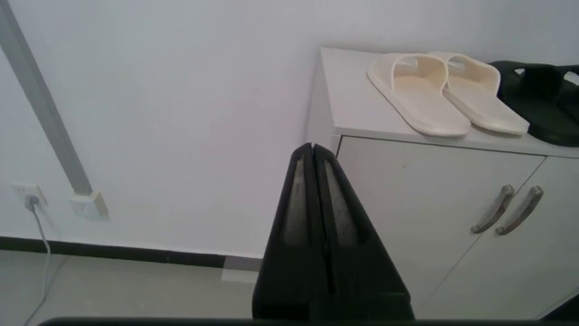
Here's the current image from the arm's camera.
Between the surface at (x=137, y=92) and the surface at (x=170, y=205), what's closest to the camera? The surface at (x=137, y=92)
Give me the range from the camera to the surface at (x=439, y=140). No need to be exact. About 271 mm
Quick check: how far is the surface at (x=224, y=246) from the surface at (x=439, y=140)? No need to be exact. About 616 mm
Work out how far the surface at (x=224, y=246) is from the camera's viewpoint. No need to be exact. About 755 mm
